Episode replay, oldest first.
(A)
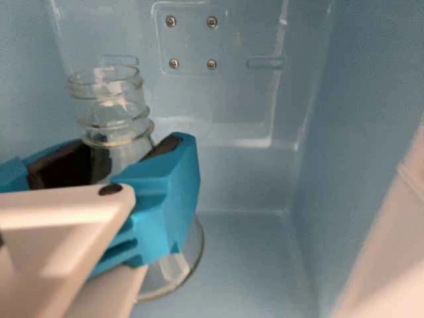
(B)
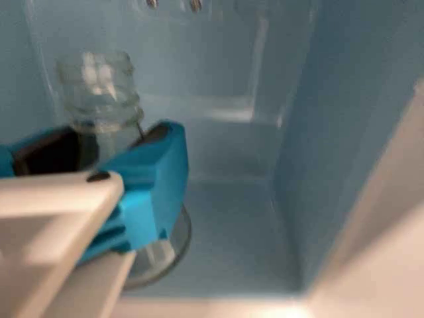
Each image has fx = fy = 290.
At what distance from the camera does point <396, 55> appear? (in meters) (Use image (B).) About 0.120 meters.
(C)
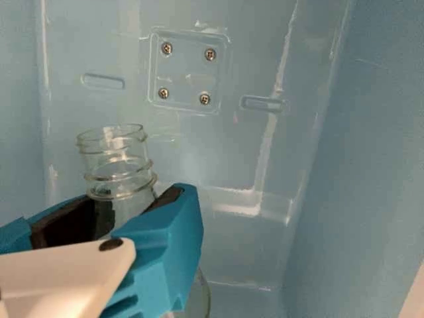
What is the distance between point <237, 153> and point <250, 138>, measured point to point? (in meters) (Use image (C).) About 0.014 meters.
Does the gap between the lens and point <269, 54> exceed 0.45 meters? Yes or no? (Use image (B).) No.
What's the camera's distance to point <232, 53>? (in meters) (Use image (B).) About 0.217 meters.
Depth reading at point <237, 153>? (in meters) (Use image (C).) About 0.202 meters.
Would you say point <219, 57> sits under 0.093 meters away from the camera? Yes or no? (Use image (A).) No.
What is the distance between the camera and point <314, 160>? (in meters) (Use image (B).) About 0.180 meters.
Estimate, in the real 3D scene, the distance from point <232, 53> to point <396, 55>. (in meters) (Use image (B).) About 0.119 meters.
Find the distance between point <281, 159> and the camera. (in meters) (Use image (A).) About 0.224 meters.
